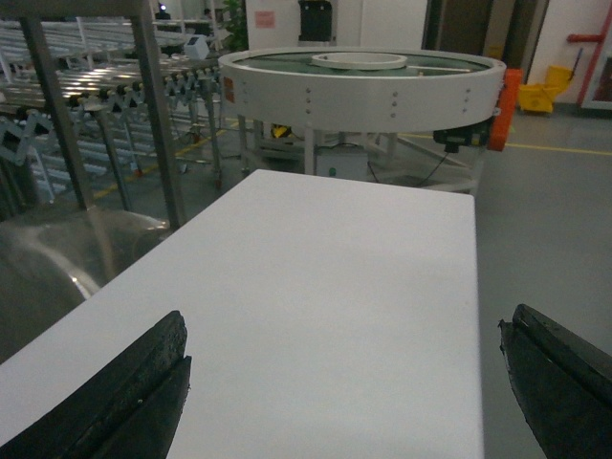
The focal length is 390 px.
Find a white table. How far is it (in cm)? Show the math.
Pixel: (316, 286)
Opposite edges: (68, 314), (478, 314)
Size in pixels = 478 - 68 = 410 px
Actual size ~ 51.9 cm
Distance = focal length * actual size / size in pixels = 390 * 51.9 / 410 = 49.4 cm
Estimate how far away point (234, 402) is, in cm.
37.8
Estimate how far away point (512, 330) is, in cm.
10.3
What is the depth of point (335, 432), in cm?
35.1
